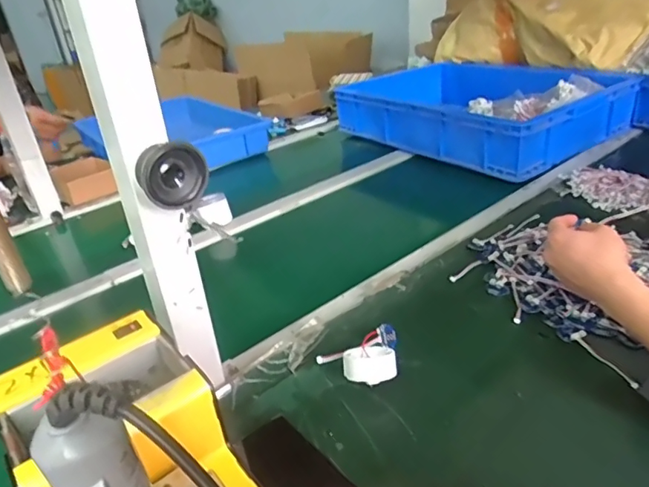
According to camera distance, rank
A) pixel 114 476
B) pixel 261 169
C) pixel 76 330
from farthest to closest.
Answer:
pixel 261 169
pixel 76 330
pixel 114 476

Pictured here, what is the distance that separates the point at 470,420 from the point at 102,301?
0.901 m

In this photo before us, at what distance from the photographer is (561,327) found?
22.81 inches

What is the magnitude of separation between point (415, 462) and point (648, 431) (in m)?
0.214

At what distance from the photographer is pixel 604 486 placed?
416mm

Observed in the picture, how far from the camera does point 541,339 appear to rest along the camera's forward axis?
1.879 ft

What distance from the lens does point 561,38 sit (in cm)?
119.8

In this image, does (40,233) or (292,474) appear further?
(40,233)

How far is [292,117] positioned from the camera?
148.5 centimetres

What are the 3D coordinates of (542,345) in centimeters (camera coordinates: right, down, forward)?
(24.8, 11.6, 56.6)

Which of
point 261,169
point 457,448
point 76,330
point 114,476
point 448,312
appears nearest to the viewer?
point 114,476

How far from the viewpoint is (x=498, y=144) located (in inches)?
36.96

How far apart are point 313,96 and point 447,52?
424 millimetres

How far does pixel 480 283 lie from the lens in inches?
26.45

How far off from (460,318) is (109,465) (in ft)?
1.618

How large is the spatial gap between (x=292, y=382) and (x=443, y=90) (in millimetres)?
1132

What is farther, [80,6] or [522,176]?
[522,176]

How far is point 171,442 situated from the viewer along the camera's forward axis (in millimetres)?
177

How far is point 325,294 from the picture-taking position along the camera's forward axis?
5.146ft

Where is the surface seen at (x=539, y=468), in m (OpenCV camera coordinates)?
(0.187, 0.196, 0.432)

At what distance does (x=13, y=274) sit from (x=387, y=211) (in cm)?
119.0

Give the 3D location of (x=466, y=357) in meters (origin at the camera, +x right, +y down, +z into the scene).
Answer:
(0.159, 0.128, 0.557)

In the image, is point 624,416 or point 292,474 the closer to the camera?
point 624,416
